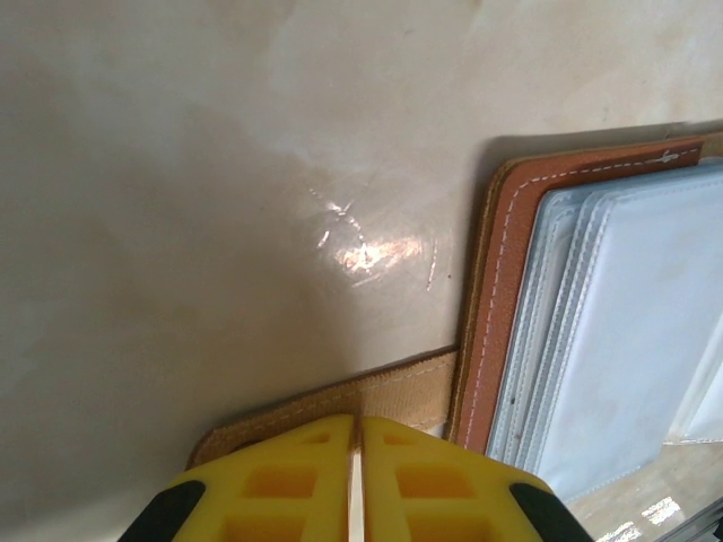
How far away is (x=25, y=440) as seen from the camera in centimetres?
6.6

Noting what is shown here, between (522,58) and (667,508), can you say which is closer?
(522,58)

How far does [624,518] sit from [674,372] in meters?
0.14

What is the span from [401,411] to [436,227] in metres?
0.04

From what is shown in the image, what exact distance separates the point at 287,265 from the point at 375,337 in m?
0.03

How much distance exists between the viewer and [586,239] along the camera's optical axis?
84 millimetres

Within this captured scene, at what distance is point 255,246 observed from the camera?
0.221 feet

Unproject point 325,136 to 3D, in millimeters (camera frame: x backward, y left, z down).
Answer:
(-64, 4, -20)

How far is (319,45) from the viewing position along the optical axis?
58 mm

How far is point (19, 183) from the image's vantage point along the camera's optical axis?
51 mm

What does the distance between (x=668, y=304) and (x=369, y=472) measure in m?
0.08

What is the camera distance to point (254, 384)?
0.08 m

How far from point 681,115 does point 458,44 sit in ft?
0.20

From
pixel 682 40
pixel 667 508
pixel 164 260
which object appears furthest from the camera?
pixel 667 508

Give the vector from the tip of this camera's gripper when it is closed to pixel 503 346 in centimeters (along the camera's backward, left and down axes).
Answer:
(-0.3, -3.2, -1.9)

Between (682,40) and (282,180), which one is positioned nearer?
(282,180)

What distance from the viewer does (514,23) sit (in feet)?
0.23

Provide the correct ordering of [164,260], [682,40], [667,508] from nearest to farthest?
1. [164,260]
2. [682,40]
3. [667,508]

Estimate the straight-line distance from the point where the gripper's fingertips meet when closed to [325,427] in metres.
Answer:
0.01

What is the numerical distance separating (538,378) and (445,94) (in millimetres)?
66

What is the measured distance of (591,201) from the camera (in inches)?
3.23

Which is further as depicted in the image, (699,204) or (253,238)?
(699,204)

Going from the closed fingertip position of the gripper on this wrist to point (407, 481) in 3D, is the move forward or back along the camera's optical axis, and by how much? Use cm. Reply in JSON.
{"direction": "back", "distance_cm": 2.3}

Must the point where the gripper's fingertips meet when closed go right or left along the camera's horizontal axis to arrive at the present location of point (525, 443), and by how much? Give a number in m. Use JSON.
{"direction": "right", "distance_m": 0.042}

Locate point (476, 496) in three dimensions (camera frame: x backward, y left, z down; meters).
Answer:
(-0.062, -0.017, 0.031)

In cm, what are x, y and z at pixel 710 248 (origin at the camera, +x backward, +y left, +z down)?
(-9.8, -7.9, -0.6)

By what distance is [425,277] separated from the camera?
0.09 meters
